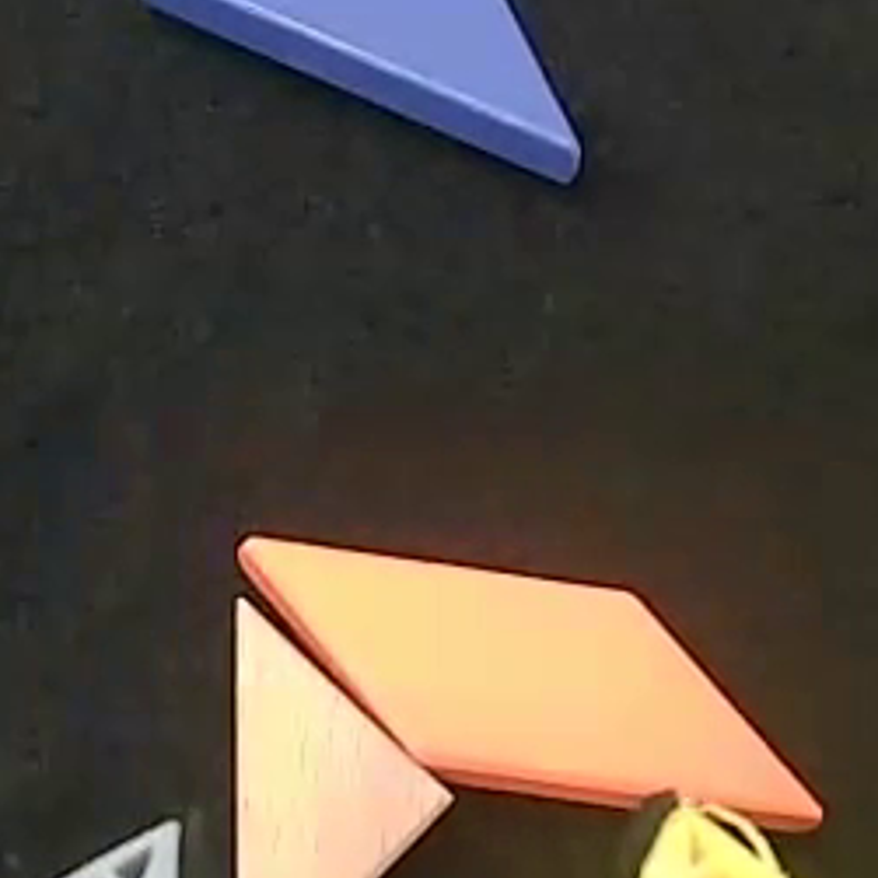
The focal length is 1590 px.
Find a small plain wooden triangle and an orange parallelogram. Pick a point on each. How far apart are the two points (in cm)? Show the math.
Small plain wooden triangle: at (313, 806), depth ~ 17.9 cm
Orange parallelogram: at (529, 676), depth ~ 18.9 cm
Gap in the image plane ~ 3.0 cm
Depth gap = 18.9 - 17.9 = 1.0 cm
Distance = sqrt(gap in the image plane**2 + depth gap**2) = sqrt(3.0**2 + 1.0**2) = 3.2 cm
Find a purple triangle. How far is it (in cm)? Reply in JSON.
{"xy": [386, 19], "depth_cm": 22.4}
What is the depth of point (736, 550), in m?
0.203
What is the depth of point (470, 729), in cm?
18.4
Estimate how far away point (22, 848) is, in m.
0.182
